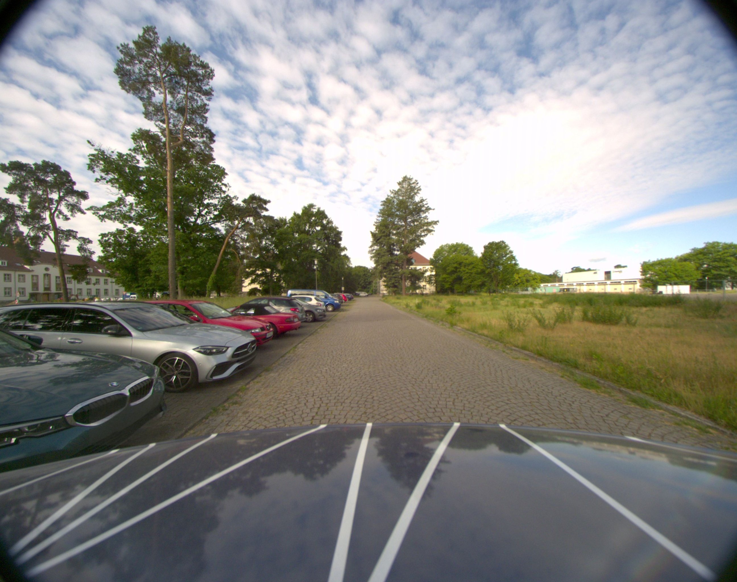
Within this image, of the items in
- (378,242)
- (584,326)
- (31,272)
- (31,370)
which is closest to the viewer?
(31,370)

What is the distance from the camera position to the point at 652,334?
7.89 meters

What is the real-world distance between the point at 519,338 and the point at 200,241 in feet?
164

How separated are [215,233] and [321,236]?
1159 inches

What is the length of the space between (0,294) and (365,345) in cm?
11418

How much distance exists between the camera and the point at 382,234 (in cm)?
6167

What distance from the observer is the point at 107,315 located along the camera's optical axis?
182 inches

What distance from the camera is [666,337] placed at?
743 cm

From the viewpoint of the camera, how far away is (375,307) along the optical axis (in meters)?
26.2

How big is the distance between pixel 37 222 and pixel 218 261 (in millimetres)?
24931

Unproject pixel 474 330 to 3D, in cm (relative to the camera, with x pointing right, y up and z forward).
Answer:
(392, -139, 968)

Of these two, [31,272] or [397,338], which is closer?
[397,338]

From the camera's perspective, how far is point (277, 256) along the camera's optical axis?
63474 mm

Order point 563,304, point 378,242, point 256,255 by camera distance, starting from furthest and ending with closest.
point 378,242 > point 256,255 > point 563,304

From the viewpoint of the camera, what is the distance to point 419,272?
197 feet

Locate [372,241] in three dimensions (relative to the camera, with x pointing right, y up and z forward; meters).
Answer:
(0.68, 14.36, 70.37)

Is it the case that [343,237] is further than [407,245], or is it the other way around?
[343,237]

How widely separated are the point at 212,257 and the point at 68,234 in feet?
66.4

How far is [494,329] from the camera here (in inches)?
367

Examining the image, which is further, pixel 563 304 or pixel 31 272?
pixel 31 272

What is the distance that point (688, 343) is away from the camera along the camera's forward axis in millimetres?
6636

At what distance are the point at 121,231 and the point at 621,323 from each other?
275 feet

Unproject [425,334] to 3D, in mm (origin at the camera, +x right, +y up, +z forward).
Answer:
(2076, -1532, 9717)
